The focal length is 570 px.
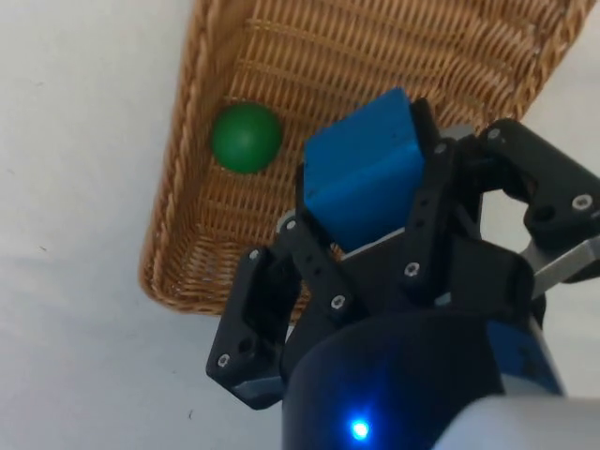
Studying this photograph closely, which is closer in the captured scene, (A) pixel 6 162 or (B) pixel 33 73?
(B) pixel 33 73

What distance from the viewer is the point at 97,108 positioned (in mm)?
369

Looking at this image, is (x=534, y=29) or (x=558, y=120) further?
(x=558, y=120)

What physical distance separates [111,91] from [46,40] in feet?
0.148

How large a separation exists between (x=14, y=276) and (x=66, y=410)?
18.5cm

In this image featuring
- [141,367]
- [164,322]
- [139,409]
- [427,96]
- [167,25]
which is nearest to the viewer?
[167,25]

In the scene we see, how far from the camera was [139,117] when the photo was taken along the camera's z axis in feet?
1.230

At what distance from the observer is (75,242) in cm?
43.8

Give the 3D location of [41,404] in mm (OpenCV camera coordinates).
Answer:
(-255, 166, 565)

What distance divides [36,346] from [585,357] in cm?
52.5

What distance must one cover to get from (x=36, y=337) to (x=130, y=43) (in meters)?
0.289

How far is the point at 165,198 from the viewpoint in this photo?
1.110ft

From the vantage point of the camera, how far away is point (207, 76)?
0.298m

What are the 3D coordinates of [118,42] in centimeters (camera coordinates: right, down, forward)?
(-10.9, -11.5, 34.3)

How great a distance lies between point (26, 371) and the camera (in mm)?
531

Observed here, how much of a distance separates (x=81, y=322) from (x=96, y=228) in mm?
109

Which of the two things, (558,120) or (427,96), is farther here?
(558,120)

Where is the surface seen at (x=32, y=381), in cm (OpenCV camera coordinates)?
(-25.3, 13.7, 54.0)

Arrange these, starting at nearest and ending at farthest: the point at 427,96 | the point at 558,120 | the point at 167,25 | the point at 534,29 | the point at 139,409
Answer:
the point at 534,29
the point at 167,25
the point at 427,96
the point at 558,120
the point at 139,409

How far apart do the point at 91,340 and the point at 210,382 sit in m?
0.122

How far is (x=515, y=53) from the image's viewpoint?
1.058 feet

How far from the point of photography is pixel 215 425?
0.612 meters

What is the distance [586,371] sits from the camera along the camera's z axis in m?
0.592
